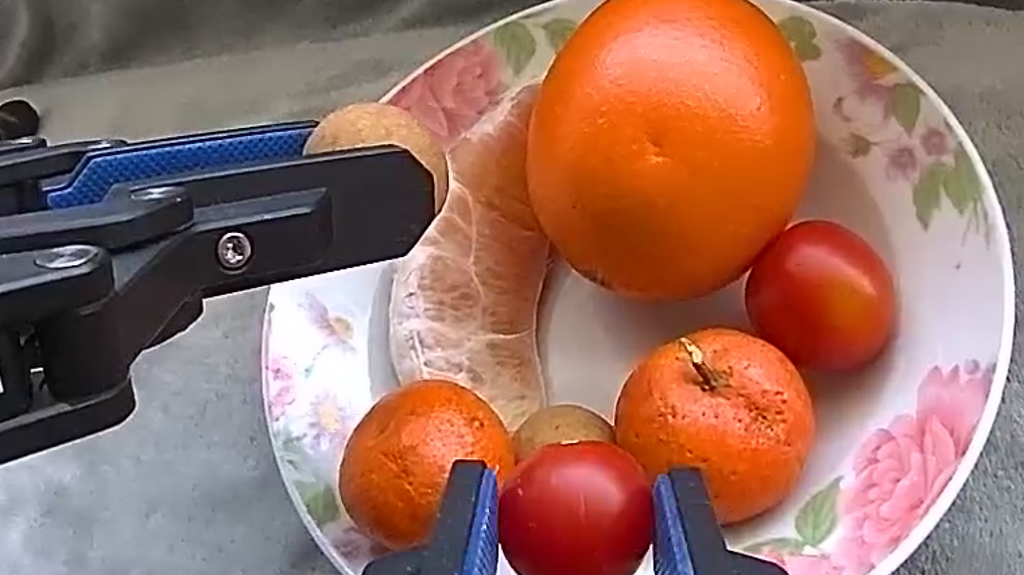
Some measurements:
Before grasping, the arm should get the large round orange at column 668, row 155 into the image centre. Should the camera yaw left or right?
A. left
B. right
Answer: B. right
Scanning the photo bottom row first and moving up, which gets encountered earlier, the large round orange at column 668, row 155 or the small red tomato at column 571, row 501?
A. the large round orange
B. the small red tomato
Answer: B. the small red tomato
